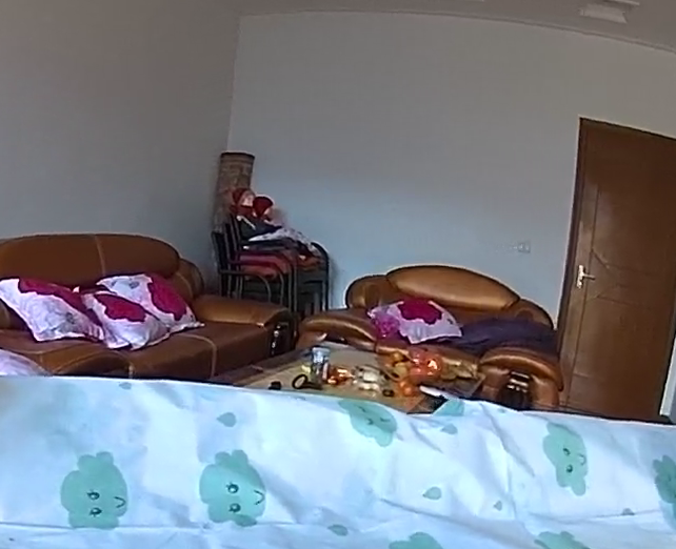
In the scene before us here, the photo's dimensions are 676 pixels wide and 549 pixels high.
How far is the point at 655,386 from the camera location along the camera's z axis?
13.575 feet

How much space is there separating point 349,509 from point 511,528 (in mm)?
123

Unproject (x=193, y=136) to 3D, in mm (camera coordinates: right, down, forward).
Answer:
(-996, -1034, 4530)

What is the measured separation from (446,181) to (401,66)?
0.939 meters

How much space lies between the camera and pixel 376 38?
471.2cm

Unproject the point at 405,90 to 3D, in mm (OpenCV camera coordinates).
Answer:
(519, -1381, 4643)

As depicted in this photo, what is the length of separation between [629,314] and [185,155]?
324.6 cm

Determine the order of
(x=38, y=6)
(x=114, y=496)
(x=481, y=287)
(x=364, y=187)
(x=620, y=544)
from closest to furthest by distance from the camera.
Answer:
(x=114, y=496)
(x=620, y=544)
(x=38, y=6)
(x=481, y=287)
(x=364, y=187)

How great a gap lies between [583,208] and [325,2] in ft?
7.740

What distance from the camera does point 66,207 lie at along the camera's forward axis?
3.310 m

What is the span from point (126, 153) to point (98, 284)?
3.701 feet

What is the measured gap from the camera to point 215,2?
182.42 inches

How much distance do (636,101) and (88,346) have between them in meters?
3.951

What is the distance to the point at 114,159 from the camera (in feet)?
12.086

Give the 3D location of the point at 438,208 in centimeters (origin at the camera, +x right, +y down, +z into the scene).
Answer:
(71.2, -48.7, 455.8)

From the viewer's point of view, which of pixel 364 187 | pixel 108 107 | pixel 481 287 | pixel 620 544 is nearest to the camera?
pixel 620 544

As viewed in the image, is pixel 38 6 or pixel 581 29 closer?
pixel 38 6

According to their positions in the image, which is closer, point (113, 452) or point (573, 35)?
point (113, 452)

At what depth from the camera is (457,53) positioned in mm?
4542

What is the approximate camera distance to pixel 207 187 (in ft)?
15.575

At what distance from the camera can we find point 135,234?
3.897m

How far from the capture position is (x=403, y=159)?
182.46 inches

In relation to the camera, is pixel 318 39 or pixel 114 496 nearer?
pixel 114 496
